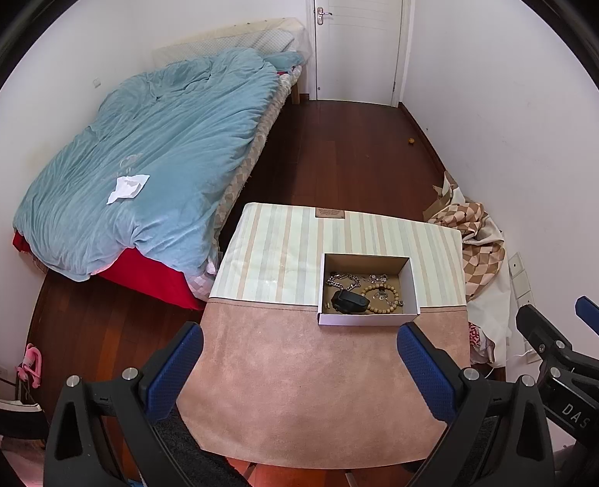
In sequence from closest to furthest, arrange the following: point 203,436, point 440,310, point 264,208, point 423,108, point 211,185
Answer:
1. point 203,436
2. point 440,310
3. point 211,185
4. point 264,208
5. point 423,108

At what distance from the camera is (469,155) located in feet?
3.25

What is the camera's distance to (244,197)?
1.28 meters

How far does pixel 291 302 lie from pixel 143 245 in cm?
35.1

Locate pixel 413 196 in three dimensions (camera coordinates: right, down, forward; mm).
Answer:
(668, -280, 1255)

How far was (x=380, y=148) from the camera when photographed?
1551 millimetres

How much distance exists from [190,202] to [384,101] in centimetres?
237.4

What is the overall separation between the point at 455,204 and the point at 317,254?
75.6cm

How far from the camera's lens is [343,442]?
29.4 centimetres

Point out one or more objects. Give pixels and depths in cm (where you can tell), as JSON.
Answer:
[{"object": "silver chain", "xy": [341, 280]}, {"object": "white door", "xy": [359, 43]}, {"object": "blue duvet", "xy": [151, 159]}, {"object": "small open cardboard box", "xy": [368, 289], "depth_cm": 46.0}, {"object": "cloth-covered table", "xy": [320, 382], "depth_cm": 36.4}]

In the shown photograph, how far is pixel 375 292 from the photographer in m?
0.46

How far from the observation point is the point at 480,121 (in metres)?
0.82

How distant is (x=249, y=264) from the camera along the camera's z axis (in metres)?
0.51

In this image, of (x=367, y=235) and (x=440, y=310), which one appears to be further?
(x=367, y=235)

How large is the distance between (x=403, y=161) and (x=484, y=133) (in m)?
0.68

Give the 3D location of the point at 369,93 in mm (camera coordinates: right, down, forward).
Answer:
(709, -1539, 1993)

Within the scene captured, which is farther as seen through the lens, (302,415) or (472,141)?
(472,141)

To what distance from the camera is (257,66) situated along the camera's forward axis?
1150 millimetres
